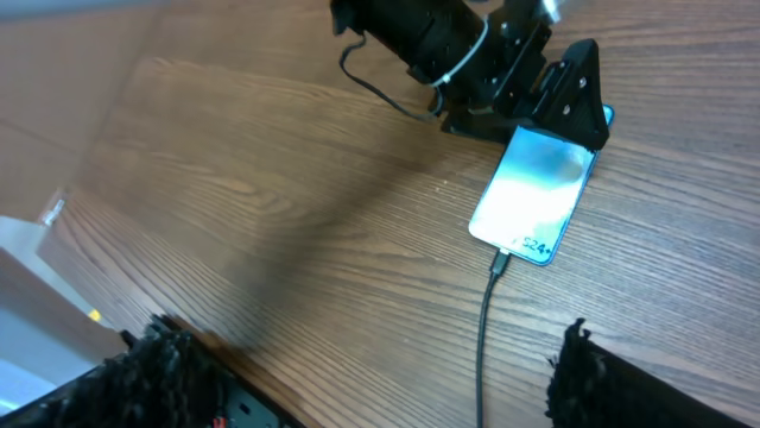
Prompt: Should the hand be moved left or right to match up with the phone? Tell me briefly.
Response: Right, no doubt.

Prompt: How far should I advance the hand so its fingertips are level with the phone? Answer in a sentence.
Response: That'd be 0.256 metres.

